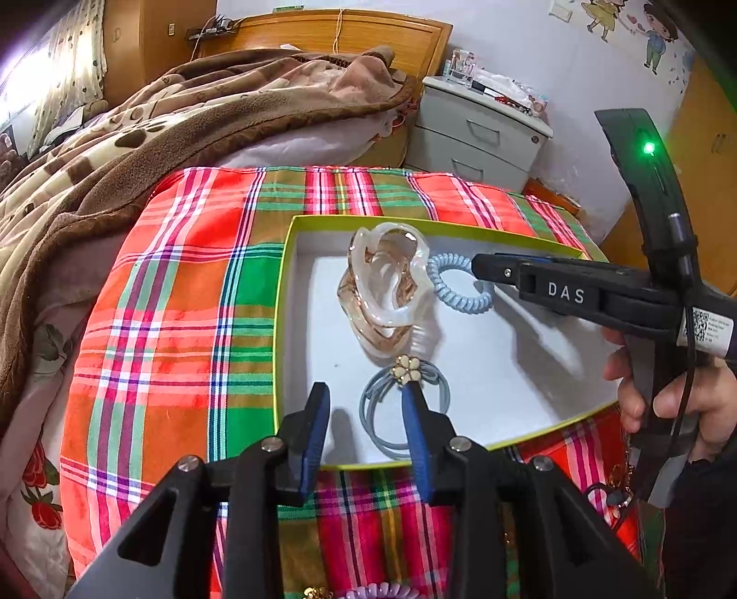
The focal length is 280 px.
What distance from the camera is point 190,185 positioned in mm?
225

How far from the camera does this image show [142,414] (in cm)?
11.6

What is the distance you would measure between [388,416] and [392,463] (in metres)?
0.04

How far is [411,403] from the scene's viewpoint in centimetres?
10.7

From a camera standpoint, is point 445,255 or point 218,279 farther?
point 445,255

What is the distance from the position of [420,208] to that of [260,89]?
82.4 cm

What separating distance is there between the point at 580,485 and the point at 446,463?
153mm

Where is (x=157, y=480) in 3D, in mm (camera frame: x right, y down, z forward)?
(-107, 84, 98)

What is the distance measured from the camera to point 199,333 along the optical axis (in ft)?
0.50

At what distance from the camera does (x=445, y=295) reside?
0.19 metres

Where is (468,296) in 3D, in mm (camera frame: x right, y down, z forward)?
(77, -15, 198)

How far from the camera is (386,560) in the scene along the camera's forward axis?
0.10 m

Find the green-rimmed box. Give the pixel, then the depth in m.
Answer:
[288, 258], 0.162 m

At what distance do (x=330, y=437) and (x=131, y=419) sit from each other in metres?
0.12

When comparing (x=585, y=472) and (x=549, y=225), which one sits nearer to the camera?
(x=585, y=472)

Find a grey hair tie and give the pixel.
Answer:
[367,409]

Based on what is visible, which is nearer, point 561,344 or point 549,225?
point 561,344

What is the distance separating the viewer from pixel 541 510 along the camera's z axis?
4.8 centimetres

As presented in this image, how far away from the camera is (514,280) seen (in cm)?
15.6
